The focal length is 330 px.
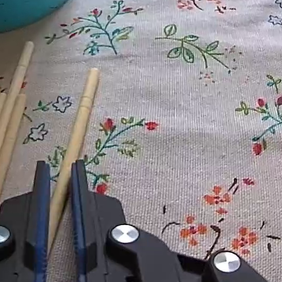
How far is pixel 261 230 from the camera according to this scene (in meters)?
0.114

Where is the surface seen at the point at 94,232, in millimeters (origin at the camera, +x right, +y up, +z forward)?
(-12, -25, 87)

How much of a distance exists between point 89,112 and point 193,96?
49 mm

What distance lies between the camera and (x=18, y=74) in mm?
159

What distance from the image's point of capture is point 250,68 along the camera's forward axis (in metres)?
0.152

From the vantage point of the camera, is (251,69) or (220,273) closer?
(220,273)

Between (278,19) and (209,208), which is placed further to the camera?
(278,19)

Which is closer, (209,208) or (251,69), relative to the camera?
(209,208)

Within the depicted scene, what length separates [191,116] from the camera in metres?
0.142

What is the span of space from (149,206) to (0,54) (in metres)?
0.124

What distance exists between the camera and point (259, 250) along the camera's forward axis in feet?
0.362

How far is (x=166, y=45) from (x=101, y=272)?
122mm

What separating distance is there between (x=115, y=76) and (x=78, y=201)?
76 mm

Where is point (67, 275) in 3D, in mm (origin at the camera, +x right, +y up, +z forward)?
(-24, -51, 111)

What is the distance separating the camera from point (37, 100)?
0.504 ft

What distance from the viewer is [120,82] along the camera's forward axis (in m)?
0.154

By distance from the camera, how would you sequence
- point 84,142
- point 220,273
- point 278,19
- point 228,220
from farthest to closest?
point 278,19, point 84,142, point 228,220, point 220,273

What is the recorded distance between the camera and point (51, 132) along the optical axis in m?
0.144

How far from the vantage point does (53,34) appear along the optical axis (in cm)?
17.7

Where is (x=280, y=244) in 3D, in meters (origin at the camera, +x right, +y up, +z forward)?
(0.054, -0.040, 0.110)

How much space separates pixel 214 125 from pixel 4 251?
9.8 cm

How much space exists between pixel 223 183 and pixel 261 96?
0.047 meters

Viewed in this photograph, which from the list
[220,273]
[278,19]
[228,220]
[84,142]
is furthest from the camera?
[278,19]
